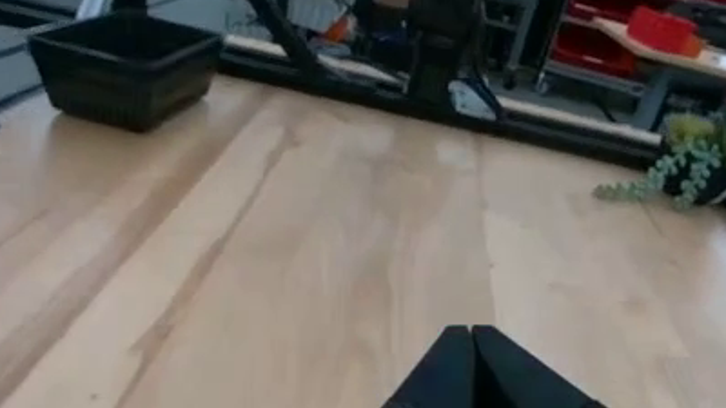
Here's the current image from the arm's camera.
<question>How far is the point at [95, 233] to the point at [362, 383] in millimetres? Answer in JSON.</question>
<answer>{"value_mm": 202}</answer>
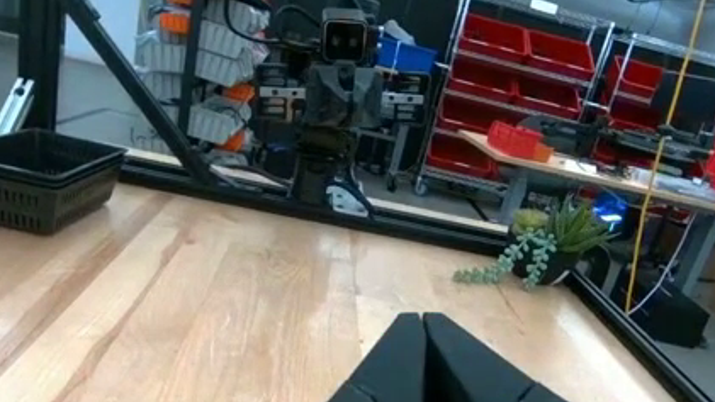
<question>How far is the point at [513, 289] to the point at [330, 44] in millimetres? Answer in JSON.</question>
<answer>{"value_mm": 360}</answer>
